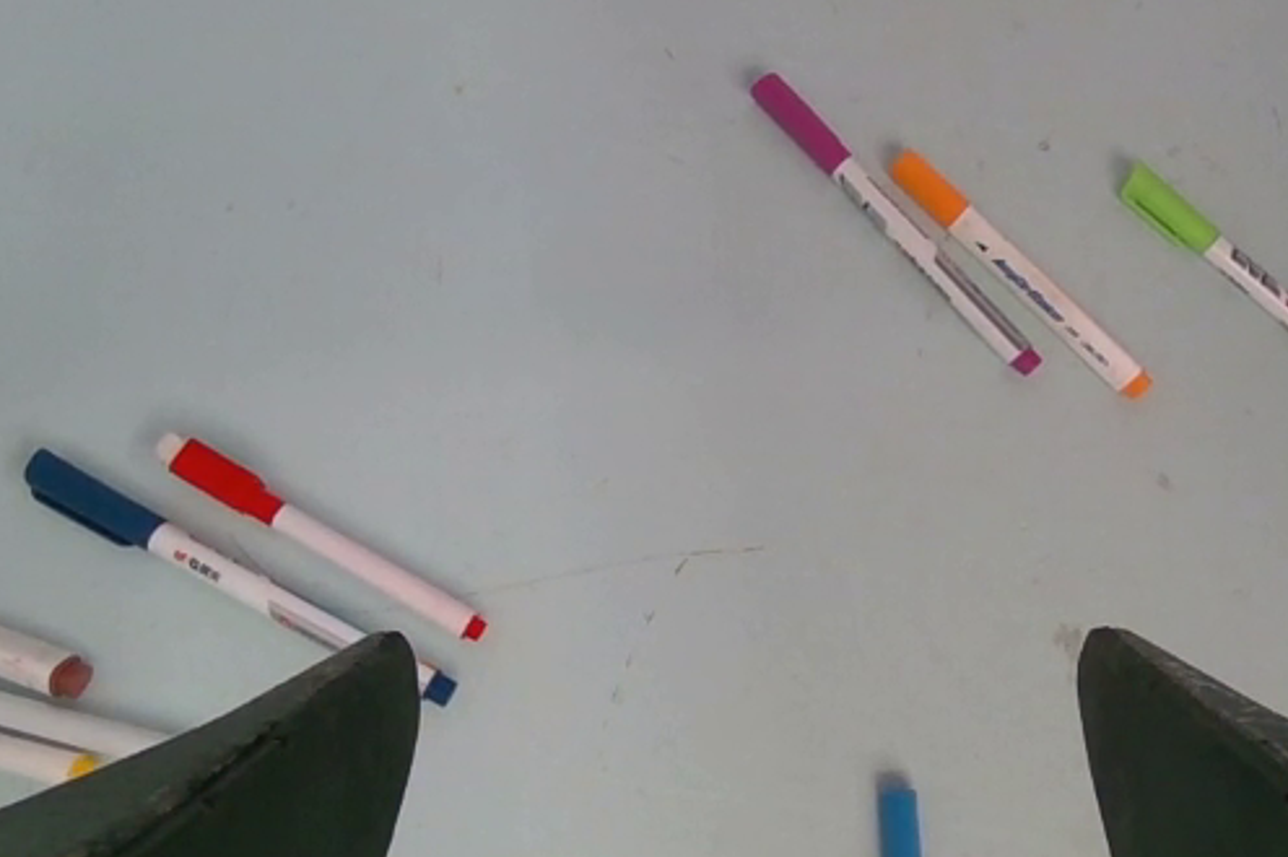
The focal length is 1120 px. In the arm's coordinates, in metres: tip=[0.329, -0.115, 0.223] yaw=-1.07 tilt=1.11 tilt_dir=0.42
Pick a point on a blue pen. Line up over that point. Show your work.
Blue pen: pixel (74, 492)
Going straight down, the gripper lands at: (637, 722)
Gap right in the image ≈ -0.169 m
Gap up in the image ≈ 0.065 m
Image right, in the arm's axes = (cos(yaw), sin(yaw)) = (cos(-1.07), sin(-1.07)) = (0.480, -0.877)
Image up, in the arm's axes = (-sin(yaw), cos(yaw)) = (0.877, 0.480)
Move = gap right · image right + gap up · image up = -0.169 · (0.480, -0.877) + 0.065 · (0.877, 0.480) = (-0.024, 0.179) m
New position = tip + move = (0.329, -0.115) + (-0.024, 0.179) = (0.305, 0.064) m
Distance to move = √((-0.024)² + 0.179²) = 0.181 m
Lined up before the move (within 0.02 m)? 0.181 ≥ 0.02, so no
